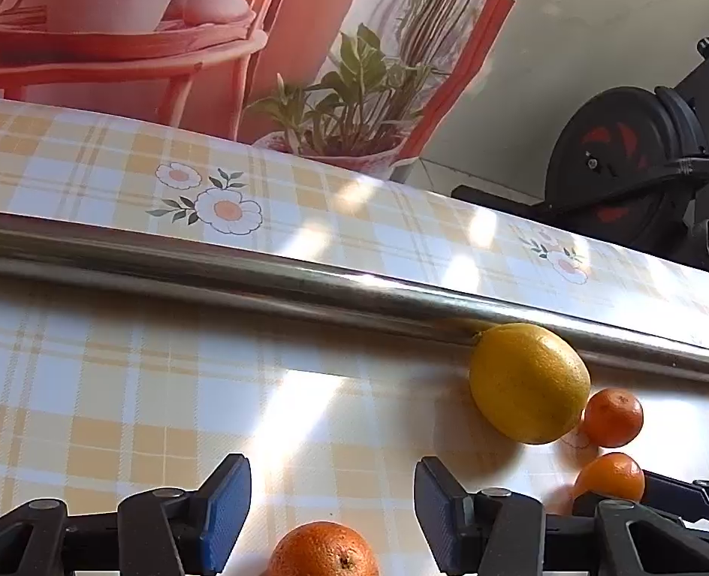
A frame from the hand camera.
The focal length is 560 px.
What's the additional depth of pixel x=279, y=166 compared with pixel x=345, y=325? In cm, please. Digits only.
9.9
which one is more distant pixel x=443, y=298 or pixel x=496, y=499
pixel x=443, y=298
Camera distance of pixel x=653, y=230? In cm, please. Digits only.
110.6
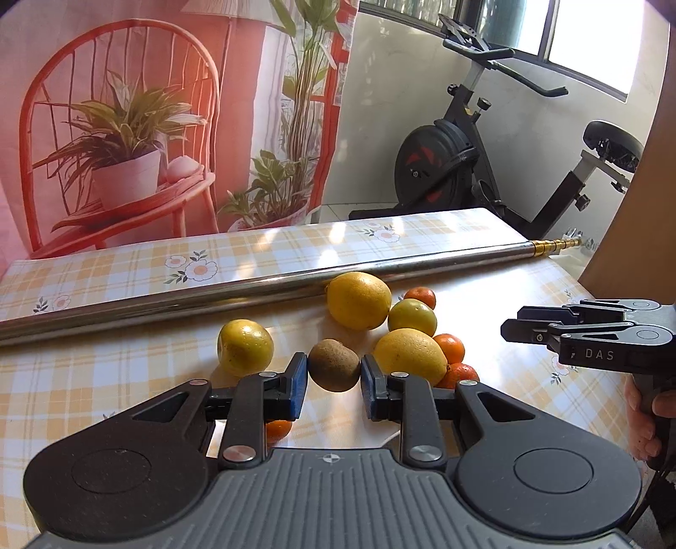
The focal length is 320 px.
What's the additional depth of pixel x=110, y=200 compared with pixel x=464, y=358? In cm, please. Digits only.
14.2
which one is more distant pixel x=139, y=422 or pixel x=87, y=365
pixel x=87, y=365
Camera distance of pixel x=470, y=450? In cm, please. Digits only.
5.8
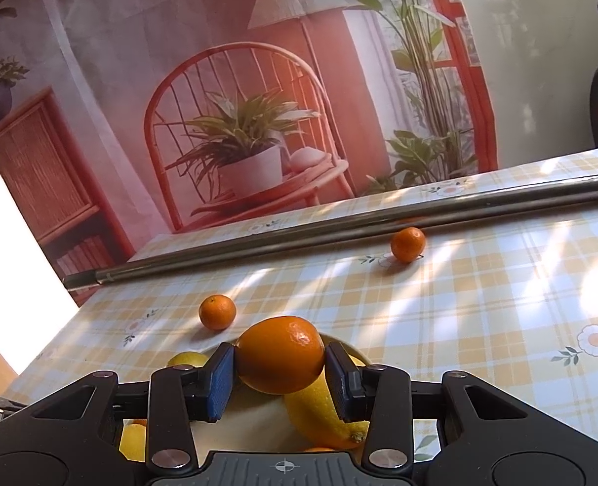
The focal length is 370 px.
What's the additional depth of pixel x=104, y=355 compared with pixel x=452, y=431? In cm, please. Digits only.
31.9
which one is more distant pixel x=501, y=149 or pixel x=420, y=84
pixel x=501, y=149
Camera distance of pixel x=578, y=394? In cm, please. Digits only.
16.2
